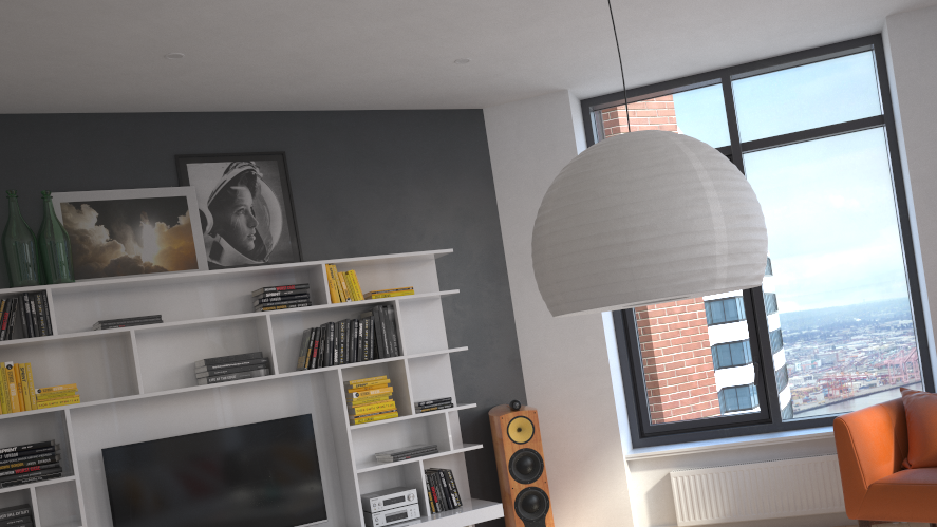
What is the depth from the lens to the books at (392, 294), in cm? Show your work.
Edge pixels: (363, 296), (413, 291)
True size across the view: about 30.2 cm
Apparent size = sqrt((413 - 363)^2 + (296 - 291)^2) = 50 px
Focal length: about 940 px
Distance from the camera = focal length * true size / apparent size = 940 * 30.2 / 50 = 567.8 cm
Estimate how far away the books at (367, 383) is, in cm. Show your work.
Edge pixels: (344, 386), (390, 380)
True size across the view: about 27.6 cm
Apparent size = sqrt((390 - 344)^2 + (386 - 380)^2) = 46 px
Distance from the camera = focal length * true size / apparent size = 940 * 27.6 / 46 = 564.0 cm
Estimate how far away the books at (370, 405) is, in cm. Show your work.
Edge pixels: (351, 408), (393, 401)
True size across the view: about 25.4 cm
Apparent size = sqrt((393 - 351)^2 + (408 - 401)^2) = 43 px
Distance from the camera = focal length * true size / apparent size = 940 * 25.4 / 43 = 555.3 cm
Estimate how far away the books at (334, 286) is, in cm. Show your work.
Edge pixels: (330, 264), (336, 303)
True size across the view: about 22.8 cm
Apparent size = sqrt((336 - 330)^2 + (303 - 264)^2) = 39 px
Distance from the camera = focal length * true size / apparent size = 940 * 22.8 / 39 = 549.5 cm
